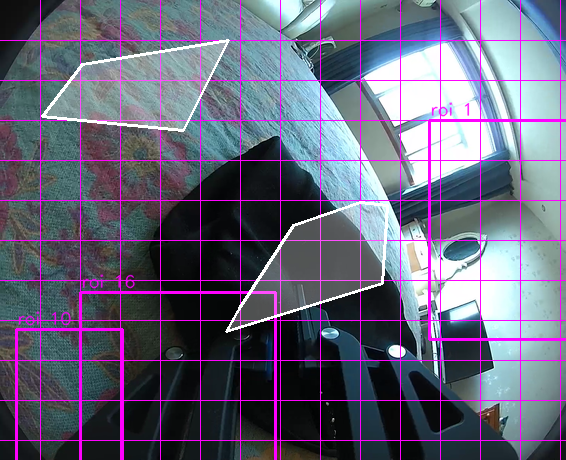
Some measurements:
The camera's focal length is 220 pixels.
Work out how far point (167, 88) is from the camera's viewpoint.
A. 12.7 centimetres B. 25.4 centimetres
A
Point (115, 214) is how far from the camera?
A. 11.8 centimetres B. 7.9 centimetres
B
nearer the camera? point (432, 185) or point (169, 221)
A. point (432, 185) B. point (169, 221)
B
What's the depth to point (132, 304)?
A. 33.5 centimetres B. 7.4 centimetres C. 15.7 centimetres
B
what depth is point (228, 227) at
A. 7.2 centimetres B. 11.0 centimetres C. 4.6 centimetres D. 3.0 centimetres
B
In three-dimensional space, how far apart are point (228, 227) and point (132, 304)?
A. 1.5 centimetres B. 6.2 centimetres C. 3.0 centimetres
B
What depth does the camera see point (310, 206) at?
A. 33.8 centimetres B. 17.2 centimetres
B
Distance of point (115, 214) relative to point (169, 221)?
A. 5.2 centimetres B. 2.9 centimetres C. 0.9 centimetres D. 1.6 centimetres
B
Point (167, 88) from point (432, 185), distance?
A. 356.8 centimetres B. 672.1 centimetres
A
